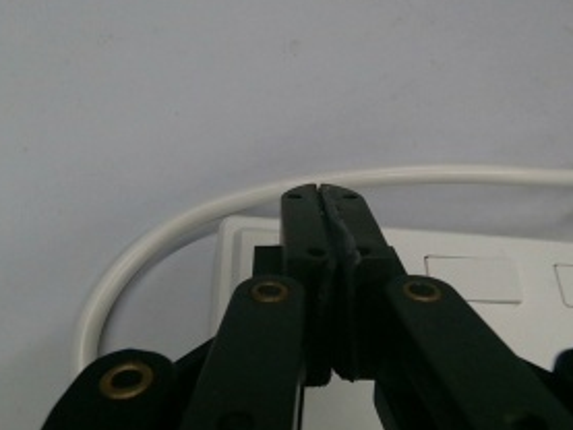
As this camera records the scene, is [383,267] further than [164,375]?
Yes

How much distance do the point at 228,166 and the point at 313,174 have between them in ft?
0.106

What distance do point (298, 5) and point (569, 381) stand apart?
0.198 m

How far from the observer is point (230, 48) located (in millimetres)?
194

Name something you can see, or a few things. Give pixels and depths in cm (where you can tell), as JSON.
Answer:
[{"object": "cable", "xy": [183, 228]}, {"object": "strip", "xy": [514, 304], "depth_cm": 13.4}]

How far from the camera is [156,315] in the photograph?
0.462ft

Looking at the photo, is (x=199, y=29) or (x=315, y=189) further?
(x=199, y=29)

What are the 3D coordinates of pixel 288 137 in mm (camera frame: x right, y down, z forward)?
(1, -31, 178)

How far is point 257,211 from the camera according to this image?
16.0cm

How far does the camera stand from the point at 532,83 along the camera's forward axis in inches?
8.47

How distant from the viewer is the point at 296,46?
0.201 metres

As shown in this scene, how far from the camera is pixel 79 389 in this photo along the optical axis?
2.30 inches

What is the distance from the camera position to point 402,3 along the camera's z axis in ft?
0.741

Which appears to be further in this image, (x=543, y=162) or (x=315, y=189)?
(x=543, y=162)

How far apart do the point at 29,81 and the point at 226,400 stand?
0.540 ft

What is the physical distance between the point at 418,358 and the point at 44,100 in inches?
6.47

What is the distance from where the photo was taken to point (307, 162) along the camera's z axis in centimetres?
17.5

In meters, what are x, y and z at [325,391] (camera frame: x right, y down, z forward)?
(0.010, 0.043, 0.109)
